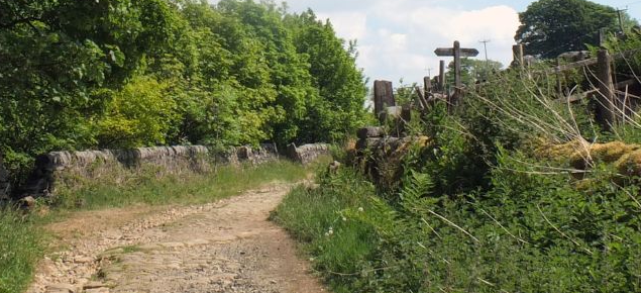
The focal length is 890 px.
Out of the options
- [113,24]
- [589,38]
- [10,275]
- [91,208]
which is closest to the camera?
[10,275]

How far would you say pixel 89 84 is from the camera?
1493 centimetres

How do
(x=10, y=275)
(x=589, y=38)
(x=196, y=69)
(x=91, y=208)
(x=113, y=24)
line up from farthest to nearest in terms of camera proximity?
1. (x=589, y=38)
2. (x=196, y=69)
3. (x=91, y=208)
4. (x=113, y=24)
5. (x=10, y=275)

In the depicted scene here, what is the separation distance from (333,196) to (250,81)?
23353mm

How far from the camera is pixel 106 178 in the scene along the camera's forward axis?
20769mm

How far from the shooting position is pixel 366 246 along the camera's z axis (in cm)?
1011

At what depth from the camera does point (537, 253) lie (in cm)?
651

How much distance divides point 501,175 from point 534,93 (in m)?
1.90

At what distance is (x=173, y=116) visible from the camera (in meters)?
27.0

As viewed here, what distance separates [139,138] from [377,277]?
666 inches

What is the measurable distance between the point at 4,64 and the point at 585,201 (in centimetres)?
862

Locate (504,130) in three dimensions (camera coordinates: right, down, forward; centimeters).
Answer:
(212, -19, 1086)

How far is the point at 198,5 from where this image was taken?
125 ft

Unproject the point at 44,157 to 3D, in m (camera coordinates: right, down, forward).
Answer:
(-5.98, 0.25, 18.90)

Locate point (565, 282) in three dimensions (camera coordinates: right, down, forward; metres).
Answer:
(1.55, 0.86, 6.06)

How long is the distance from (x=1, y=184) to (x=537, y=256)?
45.2ft

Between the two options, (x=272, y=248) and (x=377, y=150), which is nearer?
(x=272, y=248)

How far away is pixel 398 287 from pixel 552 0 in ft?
257

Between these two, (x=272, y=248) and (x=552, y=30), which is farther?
(x=552, y=30)

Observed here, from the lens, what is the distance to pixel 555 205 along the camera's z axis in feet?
24.2

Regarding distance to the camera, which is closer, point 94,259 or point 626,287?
point 626,287

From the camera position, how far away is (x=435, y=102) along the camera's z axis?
14.6 meters

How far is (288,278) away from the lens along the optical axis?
10.5 metres
